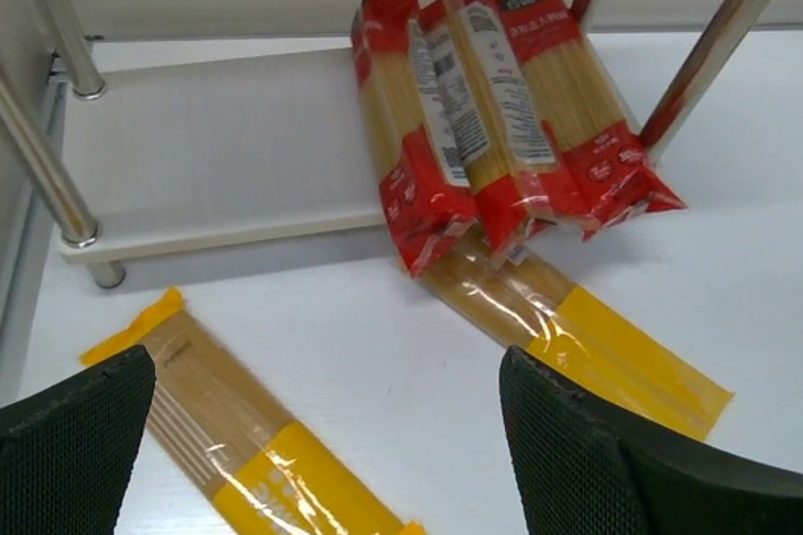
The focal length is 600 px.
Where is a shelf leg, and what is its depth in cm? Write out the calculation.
Location: (720, 23)
Endpoints: (711, 17), (742, 39)
Apparent size = sqrt((742 - 711)^2 + (39 - 17)^2) = 38 px
Real size: about 2.4 cm
Distance from the camera = focal length * real size / apparent size = 600 * 2.4 / 38 = 37.9 cm
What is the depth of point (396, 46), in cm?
51.0
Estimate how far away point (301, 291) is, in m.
0.51
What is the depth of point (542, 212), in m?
0.44
